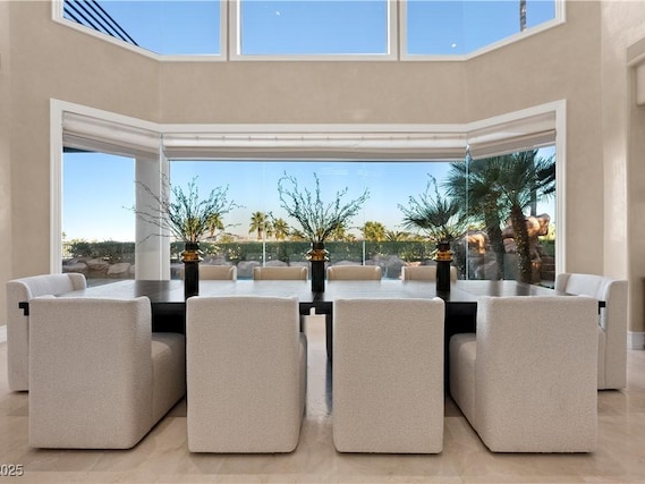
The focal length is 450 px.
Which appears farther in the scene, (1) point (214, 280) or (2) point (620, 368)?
(1) point (214, 280)

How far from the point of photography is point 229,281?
3702 mm

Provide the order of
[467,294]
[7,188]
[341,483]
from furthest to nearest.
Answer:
[7,188] > [467,294] > [341,483]

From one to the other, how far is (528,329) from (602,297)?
52.4 inches

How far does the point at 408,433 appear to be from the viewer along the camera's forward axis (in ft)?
7.04

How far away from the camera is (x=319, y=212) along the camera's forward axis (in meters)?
6.18

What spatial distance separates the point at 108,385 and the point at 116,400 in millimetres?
83

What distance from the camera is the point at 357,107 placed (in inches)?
237

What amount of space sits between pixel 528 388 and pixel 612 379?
55.3 inches

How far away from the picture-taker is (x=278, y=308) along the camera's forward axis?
2119mm

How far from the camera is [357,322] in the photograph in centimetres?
212

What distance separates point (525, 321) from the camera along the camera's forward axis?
2.12 metres

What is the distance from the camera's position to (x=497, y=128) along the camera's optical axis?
559 cm

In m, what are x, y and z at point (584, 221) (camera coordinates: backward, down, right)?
(-4.87, -0.22, 2.86)

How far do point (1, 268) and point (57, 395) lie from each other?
3.25 metres

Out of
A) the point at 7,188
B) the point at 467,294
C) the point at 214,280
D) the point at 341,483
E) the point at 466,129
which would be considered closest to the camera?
the point at 341,483

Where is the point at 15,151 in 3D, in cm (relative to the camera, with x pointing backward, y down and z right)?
(-479, -98, -331)

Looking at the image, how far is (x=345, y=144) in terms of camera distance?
609 cm

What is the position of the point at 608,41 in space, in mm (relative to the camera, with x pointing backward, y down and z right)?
(-4598, -2070, 2947)

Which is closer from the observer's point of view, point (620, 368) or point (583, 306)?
point (583, 306)

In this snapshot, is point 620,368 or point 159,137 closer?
point 620,368

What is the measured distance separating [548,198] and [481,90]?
164 cm

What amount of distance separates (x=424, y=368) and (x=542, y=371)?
561 millimetres
